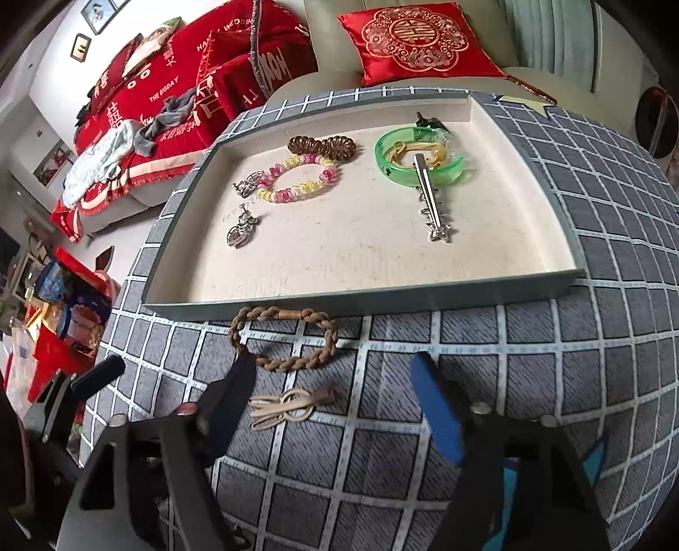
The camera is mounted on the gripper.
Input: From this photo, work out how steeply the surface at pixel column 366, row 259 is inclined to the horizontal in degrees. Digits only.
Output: 2
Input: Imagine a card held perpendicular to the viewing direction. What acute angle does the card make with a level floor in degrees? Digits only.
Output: 33
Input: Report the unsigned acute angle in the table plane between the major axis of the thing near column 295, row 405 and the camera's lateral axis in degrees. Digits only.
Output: 14
